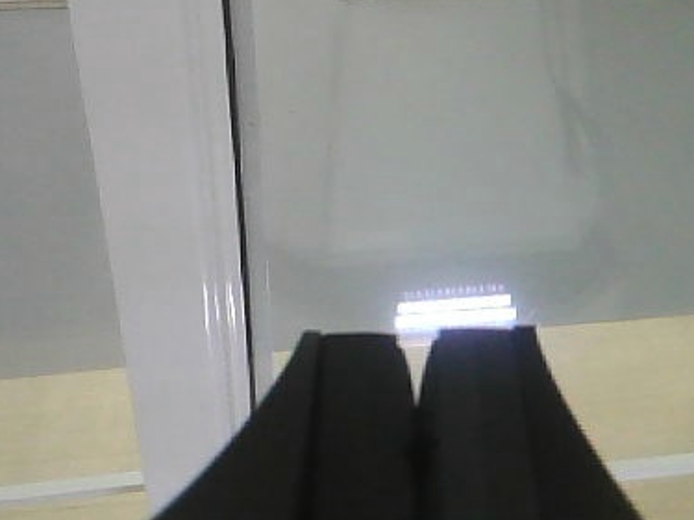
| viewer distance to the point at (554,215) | 60 centimeters |
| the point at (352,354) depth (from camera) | 11 centimeters |
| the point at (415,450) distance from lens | 9 centimeters |
